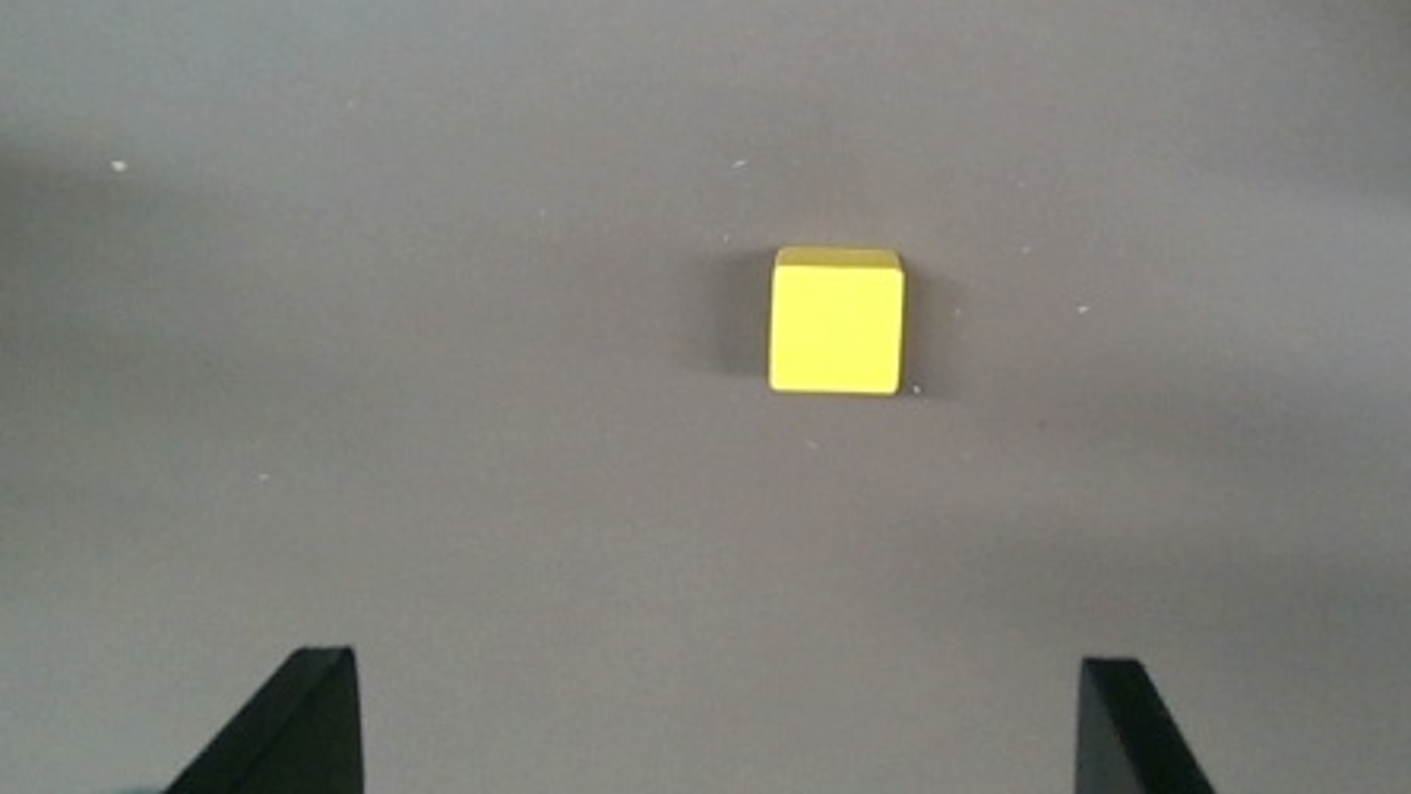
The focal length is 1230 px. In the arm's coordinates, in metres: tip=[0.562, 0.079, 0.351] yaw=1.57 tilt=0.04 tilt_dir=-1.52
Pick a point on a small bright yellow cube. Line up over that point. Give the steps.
Small bright yellow cube: at (836, 324)
Spot straight below the gripper: (809, 305)
Error right in the image ≈ 0.010 m
Error up in the image ≈ -0.008 m
Image right, in the arm's axes = (cos(yaw), sin(yaw)) = (cos(1.57), sin(1.57)) = (0.001, 1.000)
Image up, in the arm's axes = (-sin(yaw), cos(yaw)) = (-1.000, 0.001)
Move = error right × image right + error up × image up = 0.010 × (0.001, 1.000) + (-0.008) × (-1.000, 0.001) = (0.008, 0.010) m
New position = tip + move = (0.562, 0.079) + (0.008, 0.010) = (0.570, 0.089) m
Distance to move = √(0.008² + 0.010²) = 0.013 m
Lined up before moving (within 0.02 m)? 0.013 < 0.02, so yes
